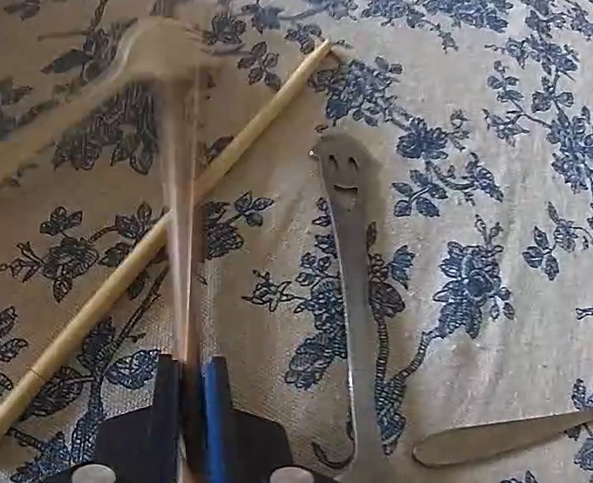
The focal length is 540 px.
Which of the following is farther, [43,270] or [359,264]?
[359,264]

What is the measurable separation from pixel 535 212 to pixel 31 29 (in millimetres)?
211

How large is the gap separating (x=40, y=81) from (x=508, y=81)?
20.4 cm

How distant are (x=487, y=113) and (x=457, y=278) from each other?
86 mm

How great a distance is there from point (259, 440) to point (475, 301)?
0.100 meters

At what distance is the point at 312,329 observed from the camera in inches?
5.89

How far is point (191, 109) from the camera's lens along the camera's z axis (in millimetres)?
179

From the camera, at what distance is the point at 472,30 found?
0.816 feet

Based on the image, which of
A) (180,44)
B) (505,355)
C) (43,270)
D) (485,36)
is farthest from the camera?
(485,36)

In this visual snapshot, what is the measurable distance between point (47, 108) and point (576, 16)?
320 mm

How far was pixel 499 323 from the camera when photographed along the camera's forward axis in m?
0.165

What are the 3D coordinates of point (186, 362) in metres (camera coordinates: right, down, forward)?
(-0.026, 0.029, 0.124)

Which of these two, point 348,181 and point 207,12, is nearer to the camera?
point 348,181

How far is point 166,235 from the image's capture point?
151 mm

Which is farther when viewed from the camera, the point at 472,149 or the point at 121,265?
the point at 472,149

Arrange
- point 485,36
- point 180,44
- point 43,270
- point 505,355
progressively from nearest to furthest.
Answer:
point 43,270
point 505,355
point 180,44
point 485,36

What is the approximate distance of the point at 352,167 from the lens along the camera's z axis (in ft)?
0.600

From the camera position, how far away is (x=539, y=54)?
0.835ft

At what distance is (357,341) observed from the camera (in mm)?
151

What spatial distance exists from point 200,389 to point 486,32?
0.749 feet

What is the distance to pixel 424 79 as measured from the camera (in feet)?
0.711

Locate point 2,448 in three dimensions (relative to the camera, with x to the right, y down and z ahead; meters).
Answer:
(-0.072, 0.053, 0.113)

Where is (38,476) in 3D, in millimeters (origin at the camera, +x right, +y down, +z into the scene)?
(-61, 59, 112)
